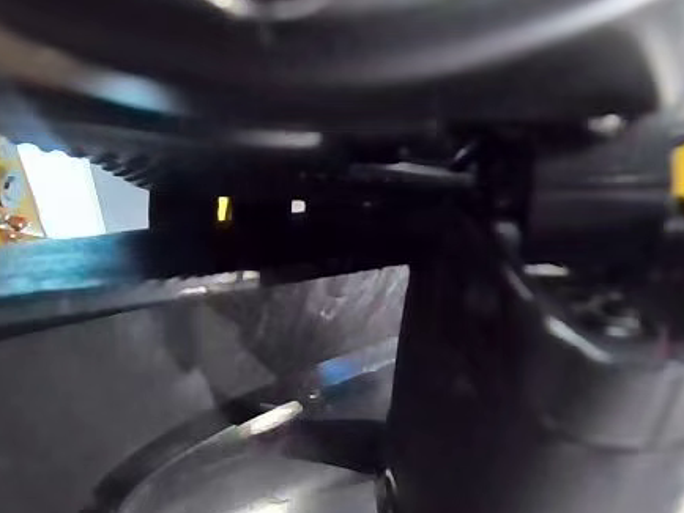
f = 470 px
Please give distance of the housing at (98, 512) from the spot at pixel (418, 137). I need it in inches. 3.4 inches.
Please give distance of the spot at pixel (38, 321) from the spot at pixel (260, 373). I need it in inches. 1.6 inches.
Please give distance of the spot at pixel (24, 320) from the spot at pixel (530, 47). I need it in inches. 3.1 inches.
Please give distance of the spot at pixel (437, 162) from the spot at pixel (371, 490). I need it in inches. 2.7 inches.
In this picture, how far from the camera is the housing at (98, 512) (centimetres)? 8.3 centimetres.
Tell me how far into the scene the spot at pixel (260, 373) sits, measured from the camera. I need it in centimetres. 9.0 centimetres.
